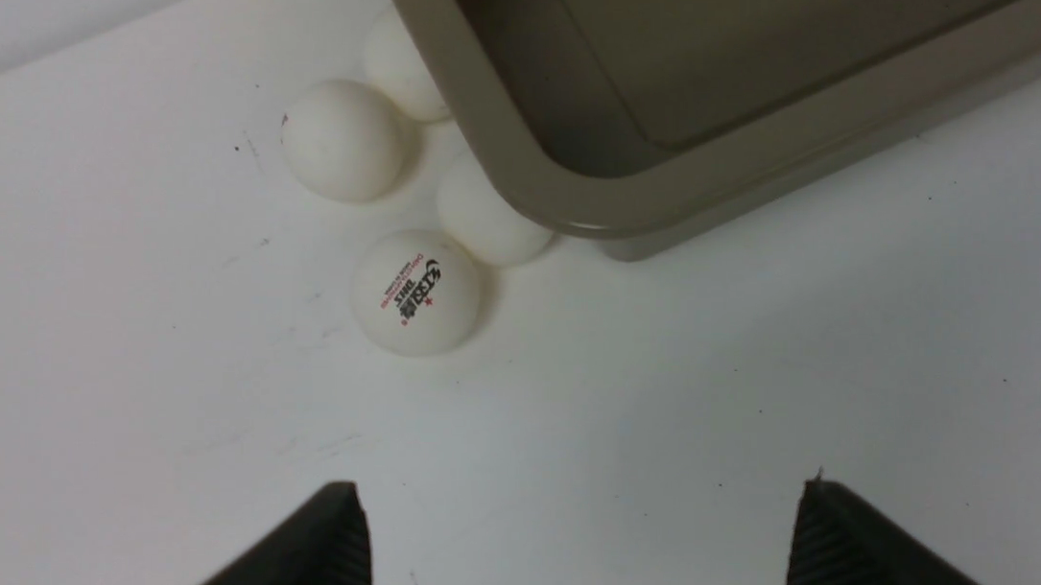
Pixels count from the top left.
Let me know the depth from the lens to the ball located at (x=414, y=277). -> The camera sees the ball located at (x=414, y=277) at a depth of 256 mm.
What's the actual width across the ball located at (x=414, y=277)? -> From the image, the width of the ball located at (x=414, y=277) is estimated at 39 mm.
